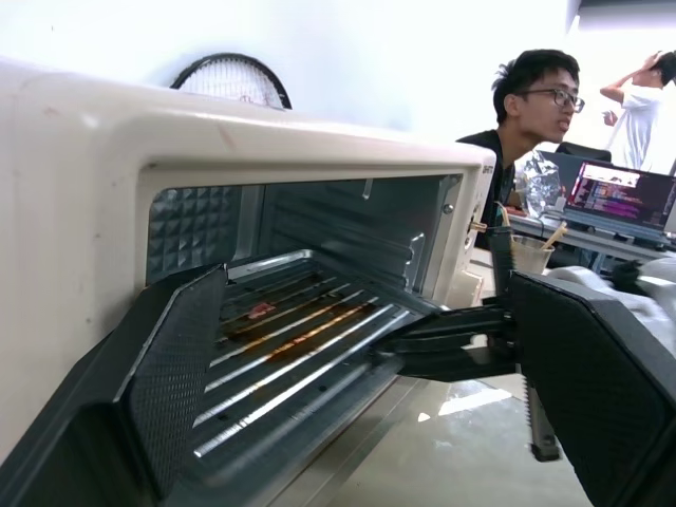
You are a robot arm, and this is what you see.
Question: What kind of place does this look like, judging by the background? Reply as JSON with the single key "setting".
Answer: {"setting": "indoor room with white walls and a desk with a laptop"}

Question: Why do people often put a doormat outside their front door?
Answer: It lets people wipe dirt and water off their shoes before they come inside.

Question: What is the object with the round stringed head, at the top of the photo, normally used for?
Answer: It is normally used for hitting a ball or shuttlecock in a racket sport.

Question: point (44, 375) or point (420, 306) nearer to camera
Answer: Point (44, 375)

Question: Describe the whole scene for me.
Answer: A black two-jawed gripper is in front of an open, cream-coloured toaster oven with a stained metal rack and tray inside. Behind it, a person with glasses is near a desk with an open laptop, and another person in white stands at the far right. The top of a racket shows above the oven against a white wall.

Question: the person located at (528, 95) or the silver sausage tray located at (301, 333) nearer to camera
Answer: The silver sausage tray

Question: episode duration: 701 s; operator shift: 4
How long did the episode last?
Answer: 701 seconds

Question: distance camera point (404, 247)
In centimetres, please.
Answer: About 35.7 centimetres

